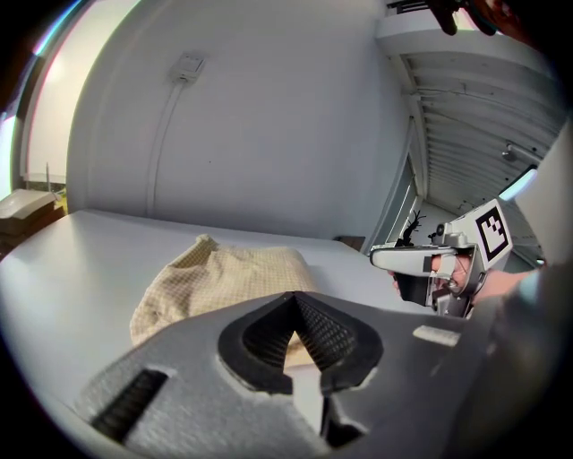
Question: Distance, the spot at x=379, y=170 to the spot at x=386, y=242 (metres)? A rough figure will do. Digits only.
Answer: 2.75

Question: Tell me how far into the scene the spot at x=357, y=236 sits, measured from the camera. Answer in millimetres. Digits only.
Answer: 1264

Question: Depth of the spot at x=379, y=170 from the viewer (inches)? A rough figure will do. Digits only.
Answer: 41

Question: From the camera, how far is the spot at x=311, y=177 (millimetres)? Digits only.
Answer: 651

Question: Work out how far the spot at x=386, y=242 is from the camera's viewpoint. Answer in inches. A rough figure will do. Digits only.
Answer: 119

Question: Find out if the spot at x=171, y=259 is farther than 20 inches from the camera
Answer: no

